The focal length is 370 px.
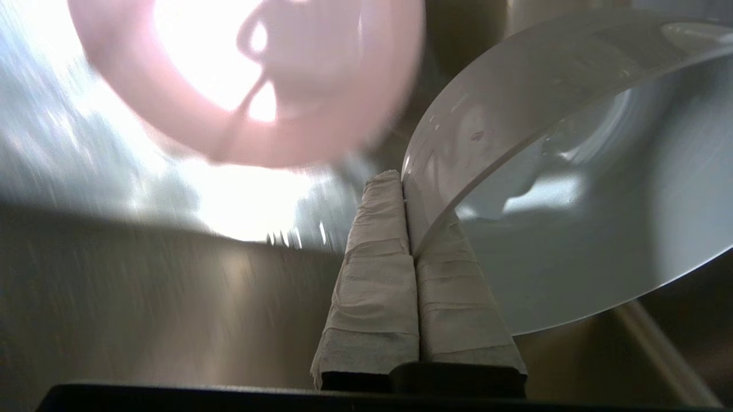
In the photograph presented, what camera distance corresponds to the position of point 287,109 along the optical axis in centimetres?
18.6

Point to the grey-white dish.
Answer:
(572,188)

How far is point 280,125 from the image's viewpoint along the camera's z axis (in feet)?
0.62

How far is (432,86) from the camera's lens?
0.19 metres
